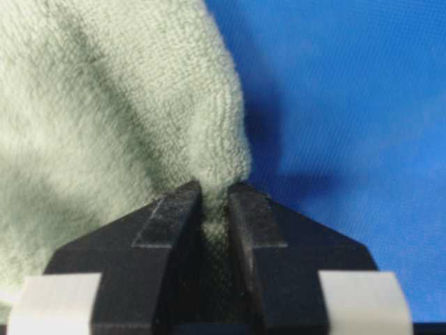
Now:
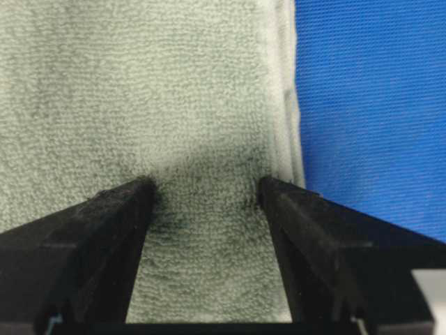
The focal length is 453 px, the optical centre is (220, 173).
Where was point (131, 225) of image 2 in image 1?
on the gripper
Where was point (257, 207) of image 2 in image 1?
moved
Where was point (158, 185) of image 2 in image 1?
moved
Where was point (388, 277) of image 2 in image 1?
on the gripper
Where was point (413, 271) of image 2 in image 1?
on the gripper
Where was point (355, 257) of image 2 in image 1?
on the gripper
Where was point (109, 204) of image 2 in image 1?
on the gripper
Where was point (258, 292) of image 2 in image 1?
out of view
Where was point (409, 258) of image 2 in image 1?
on the gripper
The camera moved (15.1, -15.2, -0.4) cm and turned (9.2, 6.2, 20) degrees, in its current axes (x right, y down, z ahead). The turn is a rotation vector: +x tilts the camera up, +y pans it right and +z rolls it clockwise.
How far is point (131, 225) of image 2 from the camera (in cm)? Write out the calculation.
In image 1: it moves with the camera, so can't triangulate
Depth ≈ 12.0 cm
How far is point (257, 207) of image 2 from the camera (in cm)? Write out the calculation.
In image 1: it moved, so can't triangulate
Depth ≈ 15.5 cm
